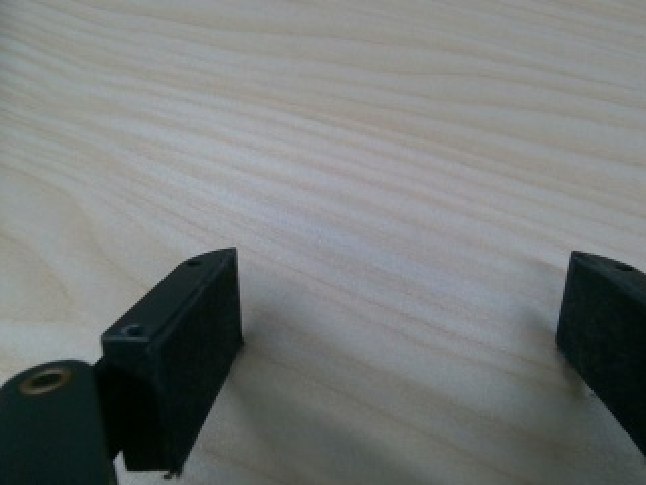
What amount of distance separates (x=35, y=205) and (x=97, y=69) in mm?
57

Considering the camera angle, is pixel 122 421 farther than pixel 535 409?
No

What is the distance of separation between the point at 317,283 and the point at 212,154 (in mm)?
54

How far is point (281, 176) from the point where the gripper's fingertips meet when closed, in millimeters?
42

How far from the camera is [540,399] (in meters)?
0.092

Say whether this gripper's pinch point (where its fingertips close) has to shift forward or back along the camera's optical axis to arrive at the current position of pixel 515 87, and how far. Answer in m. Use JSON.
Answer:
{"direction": "forward", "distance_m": 0.029}

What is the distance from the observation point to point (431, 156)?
0.420ft

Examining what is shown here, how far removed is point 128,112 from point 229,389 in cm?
9.7

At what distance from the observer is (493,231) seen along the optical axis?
0.114 metres

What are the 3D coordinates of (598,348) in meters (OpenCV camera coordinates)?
(0.048, 0.019, 0.073)

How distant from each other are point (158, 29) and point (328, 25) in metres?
0.062

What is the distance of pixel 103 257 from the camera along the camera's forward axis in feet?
0.387

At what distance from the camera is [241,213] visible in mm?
122

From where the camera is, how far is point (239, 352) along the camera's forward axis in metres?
0.103

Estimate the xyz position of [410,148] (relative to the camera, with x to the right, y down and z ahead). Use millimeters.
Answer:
(27, -28, 130)

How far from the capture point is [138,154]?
0.444ft

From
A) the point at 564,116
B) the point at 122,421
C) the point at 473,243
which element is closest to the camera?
the point at 122,421

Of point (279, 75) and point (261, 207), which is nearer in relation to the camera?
point (261, 207)

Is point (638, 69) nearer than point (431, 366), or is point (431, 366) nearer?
point (431, 366)

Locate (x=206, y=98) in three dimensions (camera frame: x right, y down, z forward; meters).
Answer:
(-0.037, -0.047, 0.146)

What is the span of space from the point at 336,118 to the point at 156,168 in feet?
0.183

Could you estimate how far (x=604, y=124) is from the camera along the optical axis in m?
0.131

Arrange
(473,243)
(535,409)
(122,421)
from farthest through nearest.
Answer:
1. (473,243)
2. (535,409)
3. (122,421)

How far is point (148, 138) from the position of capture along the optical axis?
0.138 metres

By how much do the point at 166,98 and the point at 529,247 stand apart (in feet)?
0.397

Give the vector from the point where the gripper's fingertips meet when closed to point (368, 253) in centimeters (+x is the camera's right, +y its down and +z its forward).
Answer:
(-0.6, -0.4, 0.2)

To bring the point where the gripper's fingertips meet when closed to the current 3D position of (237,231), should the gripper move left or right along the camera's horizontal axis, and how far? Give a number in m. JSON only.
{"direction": "left", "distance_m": 0.040}
